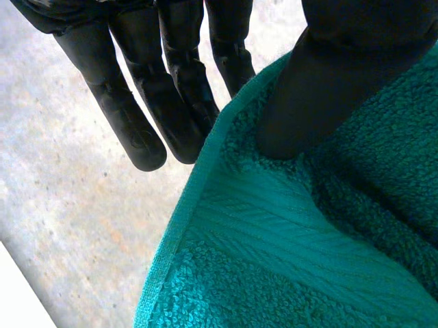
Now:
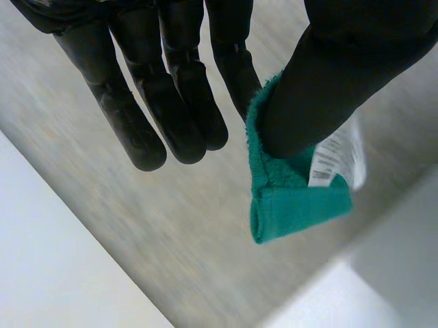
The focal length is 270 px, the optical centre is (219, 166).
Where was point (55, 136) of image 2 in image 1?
[66, 269]
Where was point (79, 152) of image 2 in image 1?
[86, 286]
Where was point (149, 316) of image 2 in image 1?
out of view
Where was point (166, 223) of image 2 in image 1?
out of view
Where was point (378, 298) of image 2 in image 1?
out of view
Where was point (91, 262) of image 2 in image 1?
out of view
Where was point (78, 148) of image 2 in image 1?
[86, 282]
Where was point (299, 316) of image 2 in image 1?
out of view
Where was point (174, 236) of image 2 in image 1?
out of view
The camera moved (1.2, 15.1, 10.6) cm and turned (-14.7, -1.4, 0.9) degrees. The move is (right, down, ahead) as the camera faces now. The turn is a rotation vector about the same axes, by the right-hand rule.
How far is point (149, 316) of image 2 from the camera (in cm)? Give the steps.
Match in image 1: out of view, so can't triangulate
Depth by eye ~ 54.0 cm
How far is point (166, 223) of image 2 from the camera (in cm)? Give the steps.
Match in image 1: out of view, so can't triangulate
Depth by eye ~ 59.0 cm
